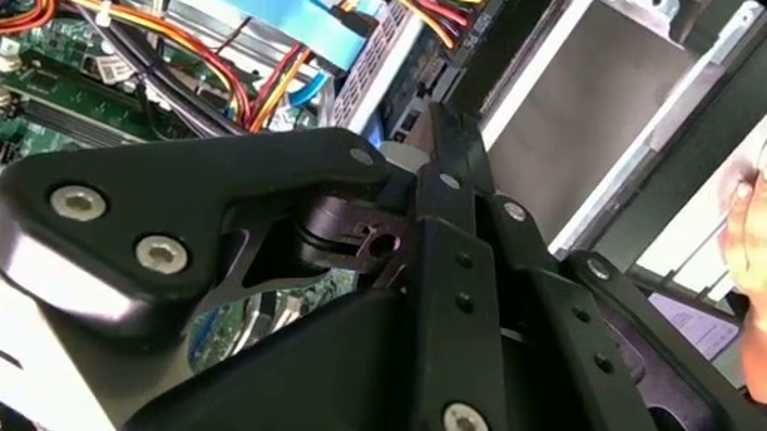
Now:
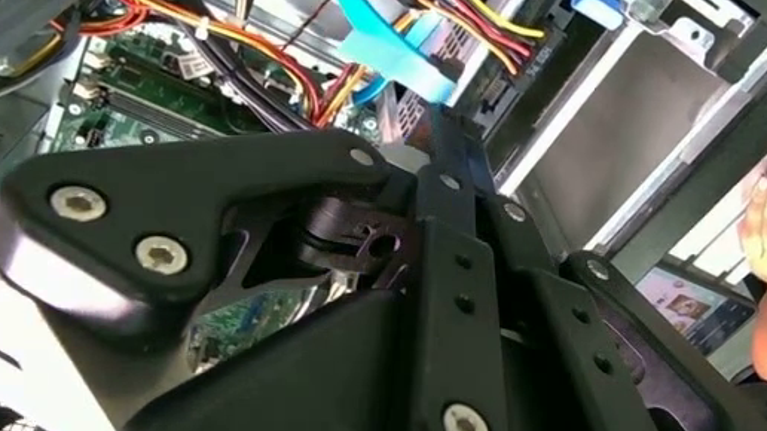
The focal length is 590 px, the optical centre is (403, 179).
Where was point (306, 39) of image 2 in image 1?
[246, 41]
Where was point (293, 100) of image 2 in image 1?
[227, 104]
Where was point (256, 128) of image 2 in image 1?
[187, 135]
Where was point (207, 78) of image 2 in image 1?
[131, 82]
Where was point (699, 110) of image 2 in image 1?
[665, 90]
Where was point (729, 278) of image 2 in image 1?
[711, 294]
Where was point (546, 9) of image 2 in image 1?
out of view
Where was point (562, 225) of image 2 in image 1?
hidden
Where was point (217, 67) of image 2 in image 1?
[131, 63]
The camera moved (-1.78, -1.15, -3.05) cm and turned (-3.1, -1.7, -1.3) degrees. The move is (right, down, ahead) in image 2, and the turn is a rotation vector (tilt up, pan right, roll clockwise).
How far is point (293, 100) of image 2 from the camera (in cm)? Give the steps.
In image 1: (227, 104)
Lens distortion: small
Corrected for the turn = (227, 104) rotated by (3.1, 1.7, 1.3) degrees = (247, 68)
Parallax in x = 247 − 293 = -46 px
Pixels from centre = 247 − 403 = -156 px
Depth = (focal length × move right − pixels from centre × move ahead) / parallax = (590 × (-1.78) − (-156) × (-3.05)) / (-46) = (-1050.2 − 475.8) / (-46) = -1526 / (-46) = 33.2 cm
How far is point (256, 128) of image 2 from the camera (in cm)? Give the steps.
In image 1: (187, 135)
Lens distortion: small
Corrected for the turn = (187, 135) rotated by (3.1, 1.7, 1.3) degrees = (207, 99)
Parallax in x = 207 − 256 = -49 px
Pixels from centre = 207 − 403 = -196 px
Depth = (focal length × move right − pixels from centre × move ahead) / parallax = (590 × (-1.78) − (-196) × (-3.05)) / (-49) = (-1050.2 − 597.8) / (-49) = -1648 / (-49) = 33.6 cm
